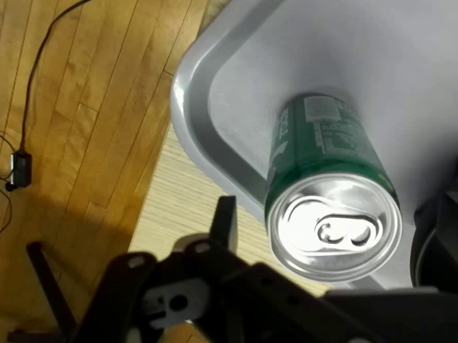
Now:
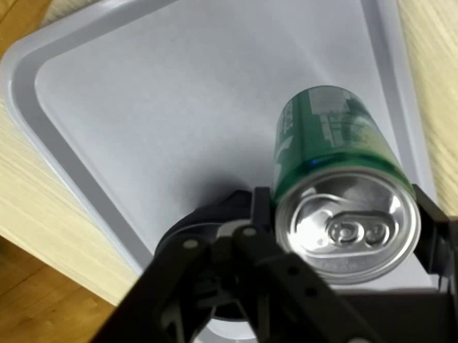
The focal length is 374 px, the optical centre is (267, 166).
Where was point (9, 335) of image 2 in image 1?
out of view
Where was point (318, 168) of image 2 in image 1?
moved
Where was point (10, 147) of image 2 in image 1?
[188, 204]
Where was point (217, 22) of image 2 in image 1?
out of view
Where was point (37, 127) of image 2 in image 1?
[222, 159]
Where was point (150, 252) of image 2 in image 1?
[381, 286]
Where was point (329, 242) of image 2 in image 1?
moved
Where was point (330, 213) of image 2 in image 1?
moved
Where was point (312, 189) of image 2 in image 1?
moved
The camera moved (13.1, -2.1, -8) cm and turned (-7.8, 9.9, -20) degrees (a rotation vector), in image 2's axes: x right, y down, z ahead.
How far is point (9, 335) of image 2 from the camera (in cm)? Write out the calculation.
In image 1: out of view, so can't triangulate
Depth ~ 190.4 cm
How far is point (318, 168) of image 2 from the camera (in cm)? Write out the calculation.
In image 1: it moved, so can't triangulate
Depth ~ 13.5 cm
